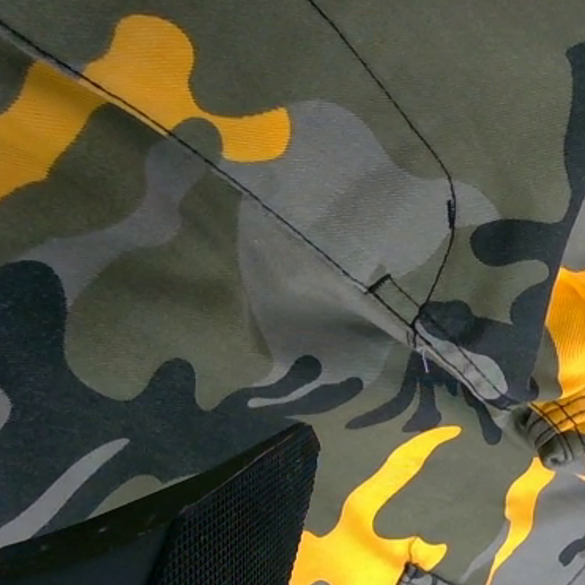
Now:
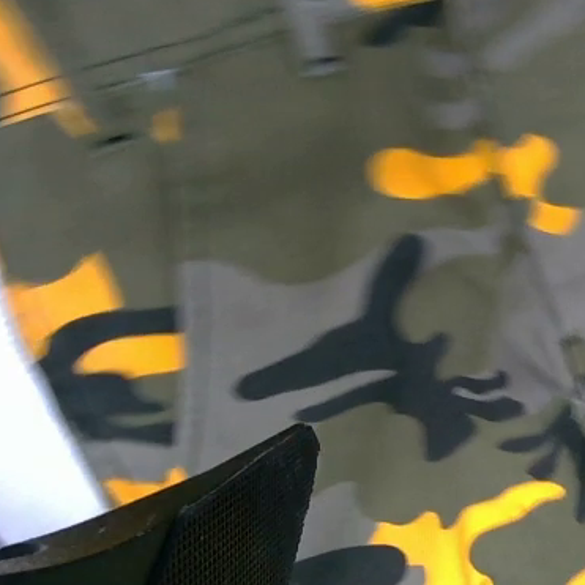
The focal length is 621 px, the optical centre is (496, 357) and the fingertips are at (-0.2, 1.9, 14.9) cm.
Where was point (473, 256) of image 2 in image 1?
[157, 247]
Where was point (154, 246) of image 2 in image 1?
out of view
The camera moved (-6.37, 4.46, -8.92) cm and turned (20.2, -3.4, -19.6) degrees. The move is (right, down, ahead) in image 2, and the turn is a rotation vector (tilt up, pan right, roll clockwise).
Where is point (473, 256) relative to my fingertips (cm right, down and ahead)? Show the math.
In image 1: (157, 247)
Lens distortion: small
Corrected for the turn = (157, 247) rotated by (-20.2, 3.4, 19.6) degrees = (229, 368)
Shift in x = 229 - 473 = -244 px
Pixels from centre = 229 - 496 = -267 px
Depth = (focal length · move right - pixels from centre · move ahead) / shift = (621 · (-6.37) - (-267) · (-8.92)) / (-244) = (-3955.77 - 2381.64) / (-244) = -6337.41 / (-244) = 26.0 cm
Right of the camera = (x - centre x) · depth / focal length = (473 - 496) · 26.0 / 621 = -1.0 cm
Down from the camera = (y - centre y) · depth / focal length = (256 - 357) · 26.0 / 621 = -4.2 cm
Offset = (right, down, depth) - fingertips = (-1.0, -4.2, 26.0) - (-0.2, 1.9, 14.9) = (-0.8, -6.1, 11.1) cm
Is that point where the fingertips would close? no
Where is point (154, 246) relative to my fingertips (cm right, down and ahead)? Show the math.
In image 1: out of view, so can't triangulate
Estimated depth ≈ 21.1 cm
Right of the camera ≈ -11.8 cm
Down from the camera ≈ -3.8 cm
Offset = (right, down, depth) - fingertips = (-11.8, -3.8, 21.1) - (-0.2, 1.9, 14.9) = (-11.6, -5.7, 6.2) cm
Is that point where the fingertips would close? no
